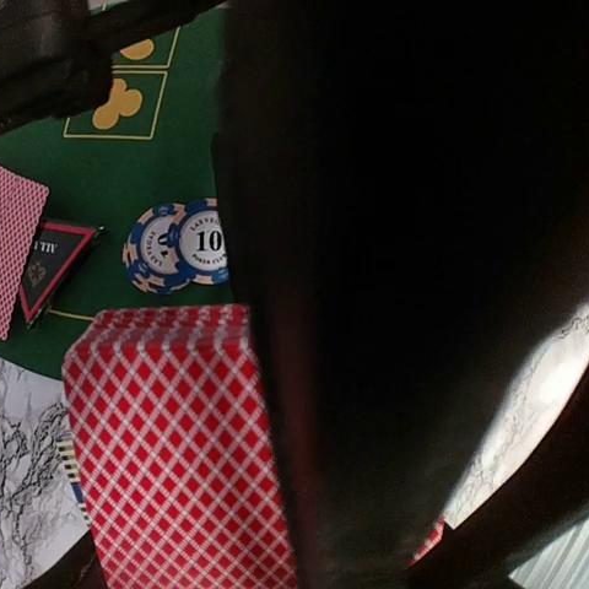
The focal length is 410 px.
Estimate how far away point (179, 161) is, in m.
0.203
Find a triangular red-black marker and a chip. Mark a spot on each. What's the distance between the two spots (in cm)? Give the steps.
Triangular red-black marker: at (59, 246), depth ≈ 19.4 cm
Chip: at (196, 239), depth ≈ 18.7 cm
Offset in the image plane ≈ 7.5 cm
Depth offset = 19.4 − 18.7 = 0.7 cm
Total distance = √(offset in the image plane² + depth offset²) = √(7.5² + 0.7²) = 7.5 cm
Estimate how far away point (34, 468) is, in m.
0.208
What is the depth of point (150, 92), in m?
0.203
